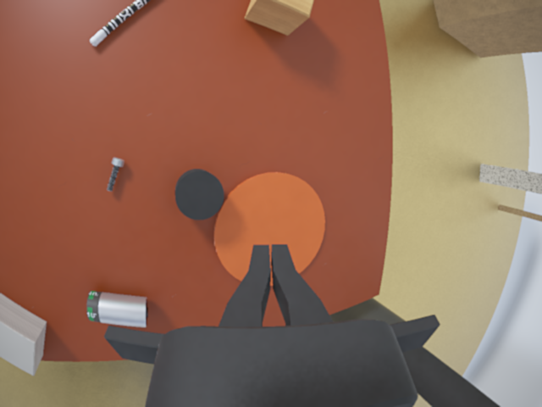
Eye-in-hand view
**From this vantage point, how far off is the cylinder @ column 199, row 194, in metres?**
The depth of the cylinder @ column 199, row 194 is 0.167 metres.

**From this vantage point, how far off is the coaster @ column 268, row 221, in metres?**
The depth of the coaster @ column 268, row 221 is 0.213 metres.

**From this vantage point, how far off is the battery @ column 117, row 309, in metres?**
The depth of the battery @ column 117, row 309 is 0.159 metres.

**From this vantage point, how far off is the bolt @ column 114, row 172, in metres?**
The depth of the bolt @ column 114, row 172 is 0.157 metres.

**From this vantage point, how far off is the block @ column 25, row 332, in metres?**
The depth of the block @ column 25, row 332 is 0.122 metres.

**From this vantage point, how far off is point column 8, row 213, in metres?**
The depth of point column 8, row 213 is 0.128 metres.

